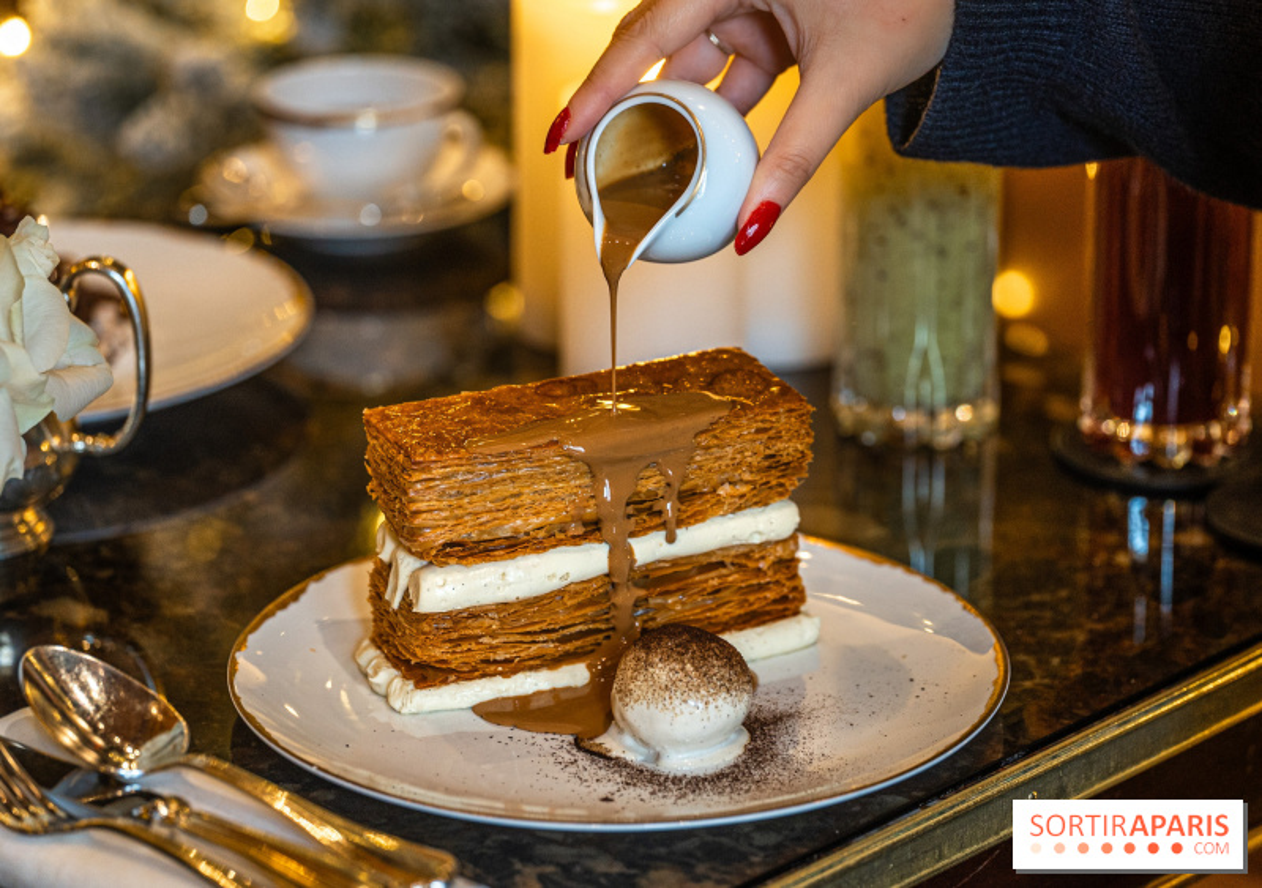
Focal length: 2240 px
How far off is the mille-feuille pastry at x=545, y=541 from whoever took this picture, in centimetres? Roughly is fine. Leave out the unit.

64

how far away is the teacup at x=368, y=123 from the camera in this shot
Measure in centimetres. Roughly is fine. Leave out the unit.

98

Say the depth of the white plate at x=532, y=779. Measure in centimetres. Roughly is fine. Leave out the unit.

60

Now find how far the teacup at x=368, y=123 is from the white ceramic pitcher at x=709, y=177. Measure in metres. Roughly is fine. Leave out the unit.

0.39

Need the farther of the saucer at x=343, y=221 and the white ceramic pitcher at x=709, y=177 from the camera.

saucer

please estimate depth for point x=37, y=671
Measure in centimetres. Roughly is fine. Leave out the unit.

63

